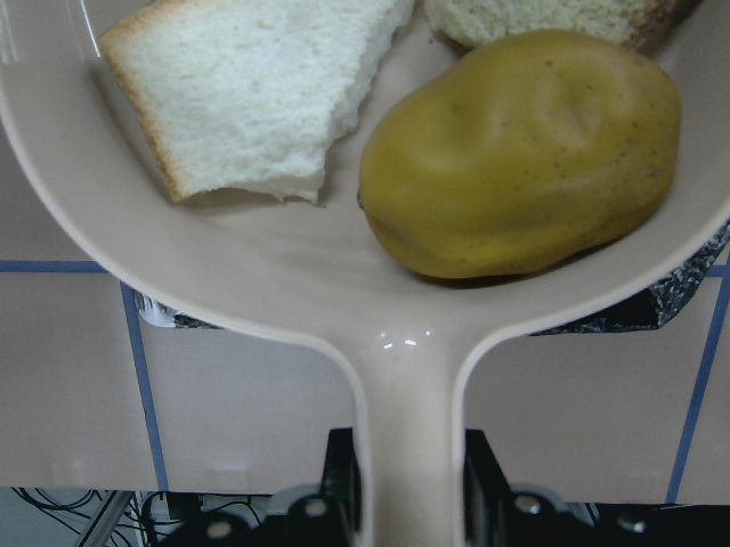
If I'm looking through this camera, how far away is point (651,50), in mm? about 180 mm
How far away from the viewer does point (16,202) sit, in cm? about 40.4 cm
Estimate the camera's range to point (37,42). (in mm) about 166 mm
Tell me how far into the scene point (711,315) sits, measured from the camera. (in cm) about 42.6 cm
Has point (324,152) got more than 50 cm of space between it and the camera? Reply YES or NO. NO
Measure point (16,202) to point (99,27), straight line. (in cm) about 27.8 cm
